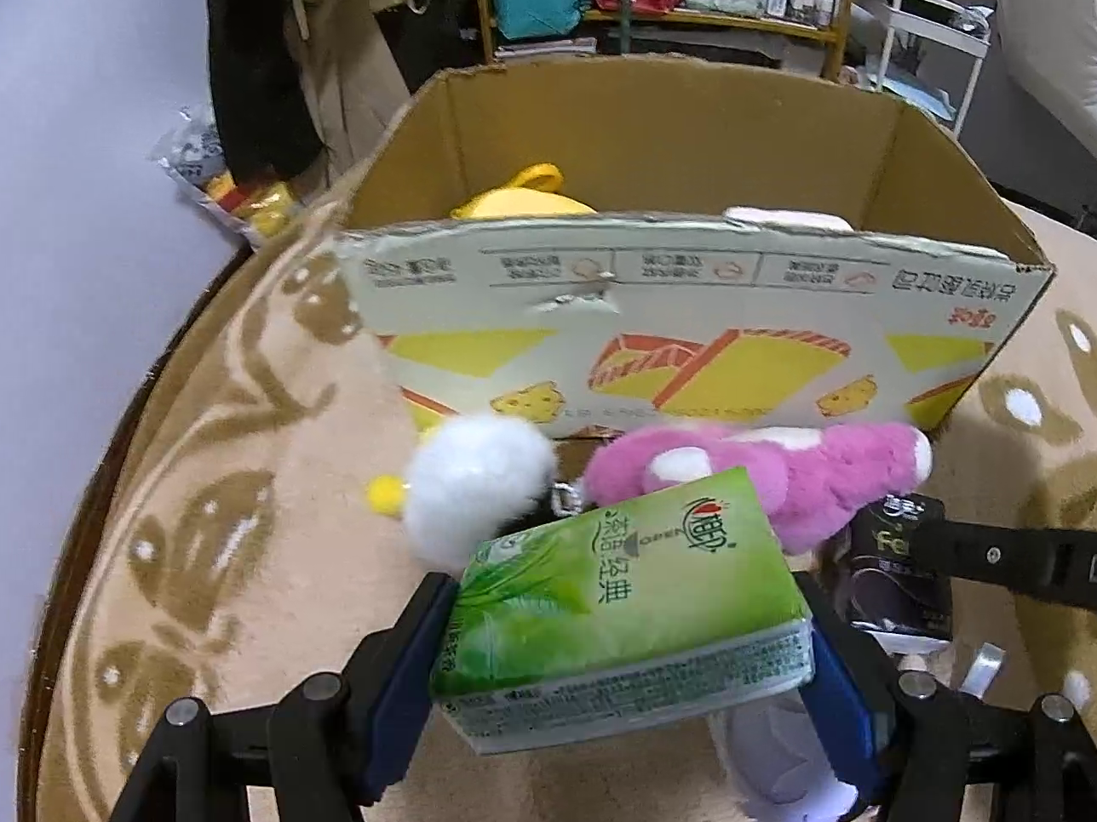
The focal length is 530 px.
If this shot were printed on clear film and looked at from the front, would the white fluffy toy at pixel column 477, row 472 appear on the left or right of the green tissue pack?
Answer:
left
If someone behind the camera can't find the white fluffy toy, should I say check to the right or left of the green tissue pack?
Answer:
left
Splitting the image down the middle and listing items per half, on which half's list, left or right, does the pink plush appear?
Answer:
right
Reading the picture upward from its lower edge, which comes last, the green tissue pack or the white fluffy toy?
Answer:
the white fluffy toy
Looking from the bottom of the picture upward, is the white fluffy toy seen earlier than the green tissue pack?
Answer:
no
